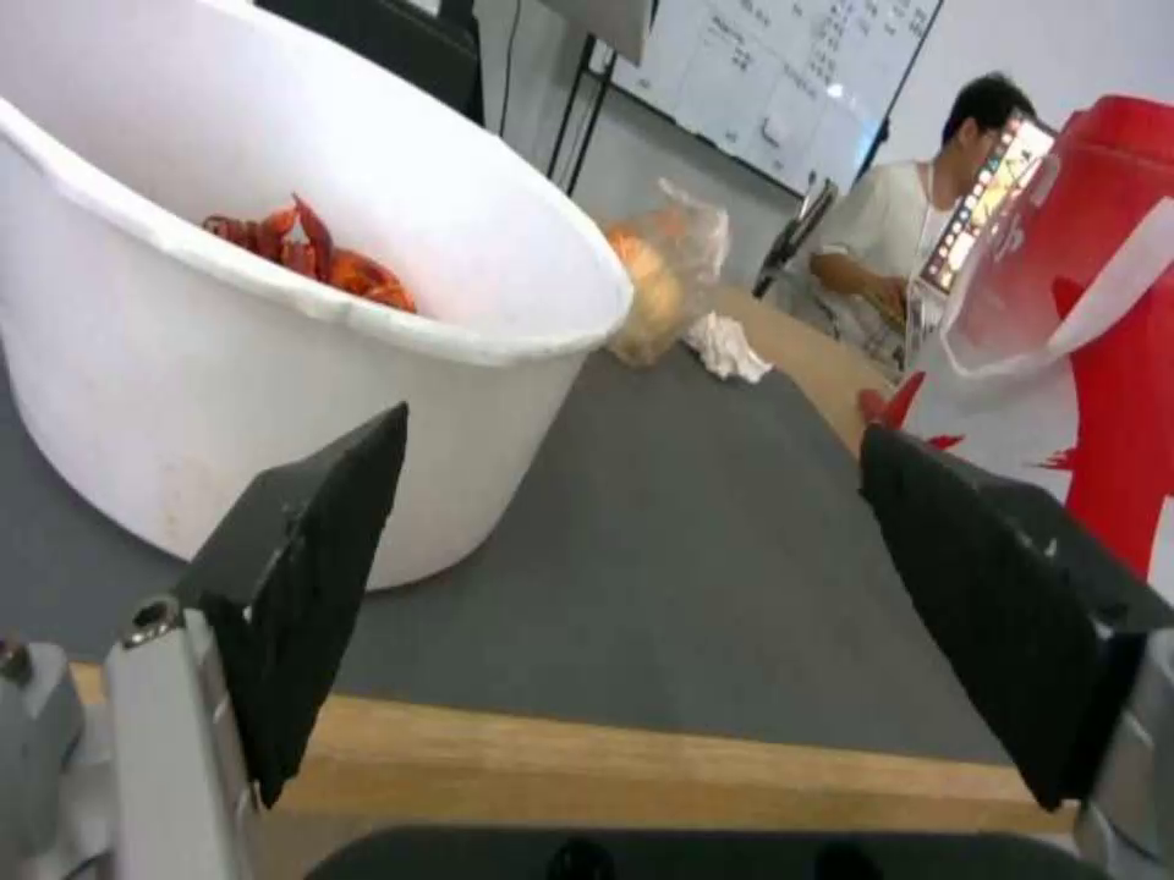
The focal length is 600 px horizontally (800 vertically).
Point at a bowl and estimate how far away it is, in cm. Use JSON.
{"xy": [246, 304], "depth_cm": 13.6}
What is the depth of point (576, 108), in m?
2.674
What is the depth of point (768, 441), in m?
0.488
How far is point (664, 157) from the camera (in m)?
3.097
